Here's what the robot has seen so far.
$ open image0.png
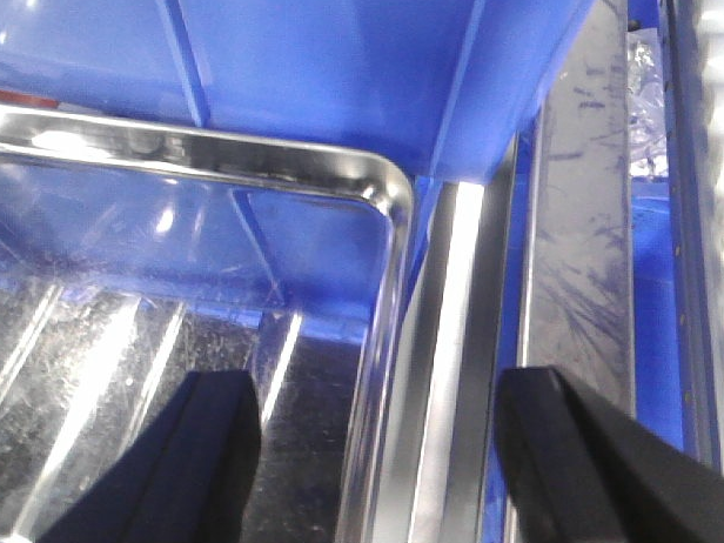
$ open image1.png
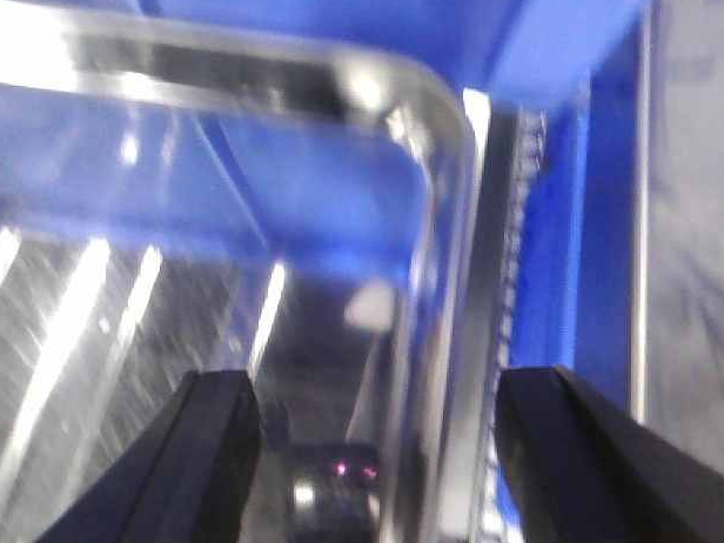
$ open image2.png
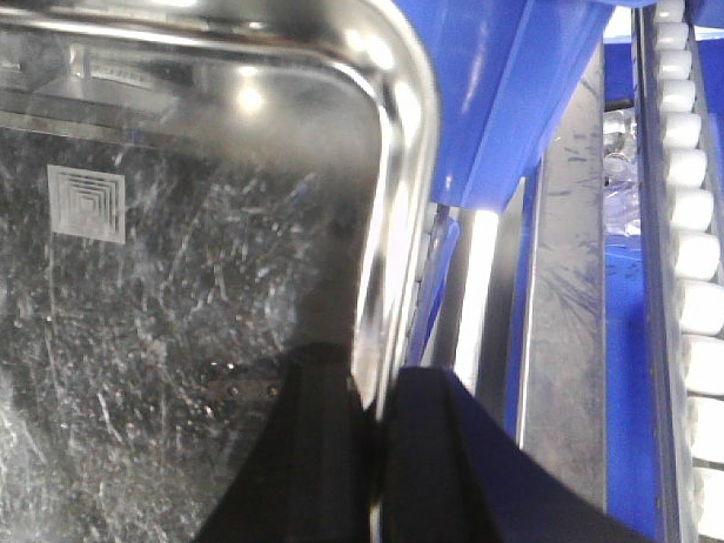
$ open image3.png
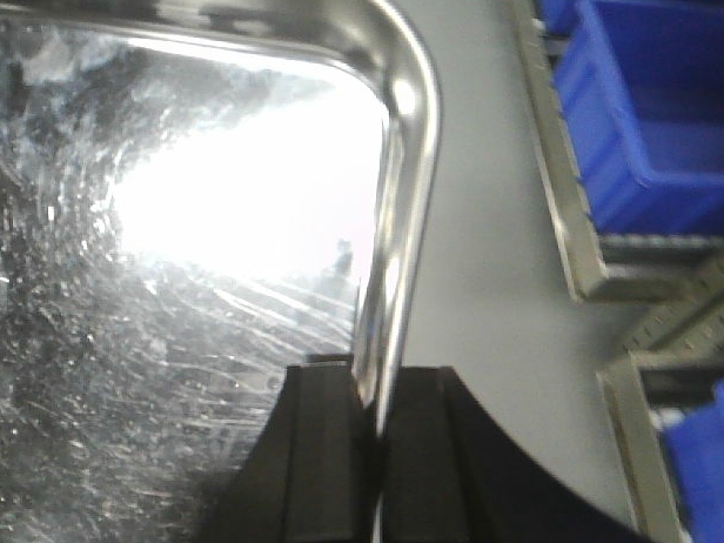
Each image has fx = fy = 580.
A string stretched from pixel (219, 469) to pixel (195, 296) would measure 48 millimeters.
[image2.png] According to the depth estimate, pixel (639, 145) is 432 millimeters from the camera.
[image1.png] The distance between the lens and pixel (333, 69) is 165 millimeters.
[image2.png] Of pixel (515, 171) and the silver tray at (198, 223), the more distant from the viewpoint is pixel (515, 171).
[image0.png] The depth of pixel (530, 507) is 91 millimeters.
